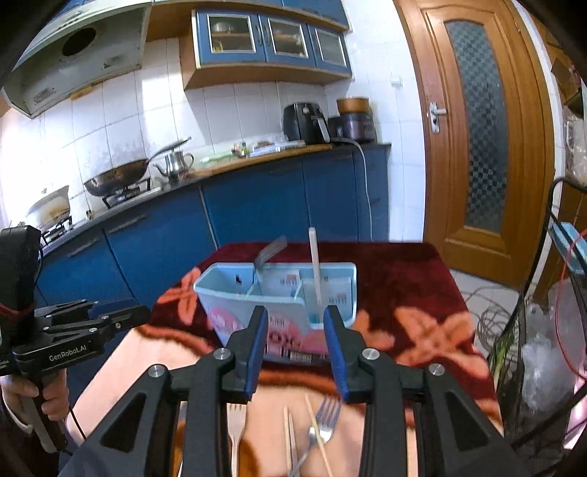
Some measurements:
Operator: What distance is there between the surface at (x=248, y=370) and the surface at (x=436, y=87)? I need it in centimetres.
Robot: 144.9 cm
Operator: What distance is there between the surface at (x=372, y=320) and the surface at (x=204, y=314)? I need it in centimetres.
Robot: 28.5 cm
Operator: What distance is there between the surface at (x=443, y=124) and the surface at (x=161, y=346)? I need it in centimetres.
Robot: 148.6 cm
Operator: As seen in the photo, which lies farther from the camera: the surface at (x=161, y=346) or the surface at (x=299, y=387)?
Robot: the surface at (x=161, y=346)
